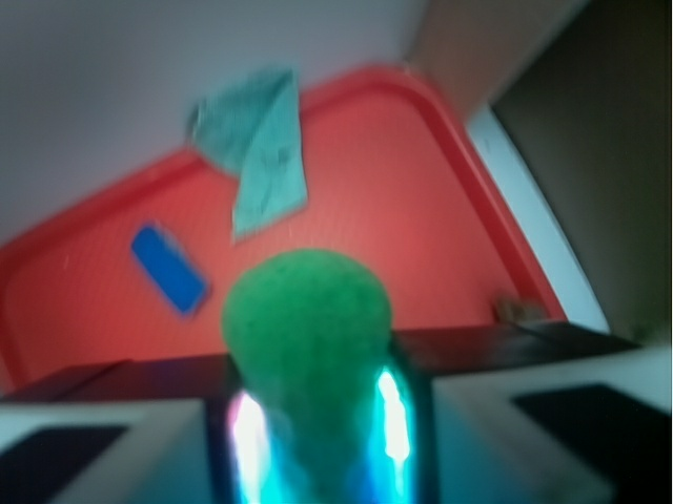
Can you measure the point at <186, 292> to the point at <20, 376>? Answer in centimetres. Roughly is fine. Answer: It comes to 18 cm.
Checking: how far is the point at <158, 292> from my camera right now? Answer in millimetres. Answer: Estimated at 296 mm.
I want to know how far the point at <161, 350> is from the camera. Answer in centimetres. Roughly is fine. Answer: Close to 29 cm.
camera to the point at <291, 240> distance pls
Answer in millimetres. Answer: Roughly 299 mm.
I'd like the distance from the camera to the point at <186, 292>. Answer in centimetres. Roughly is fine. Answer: Close to 29 cm.
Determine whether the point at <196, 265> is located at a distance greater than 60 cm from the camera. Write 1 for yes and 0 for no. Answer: 0
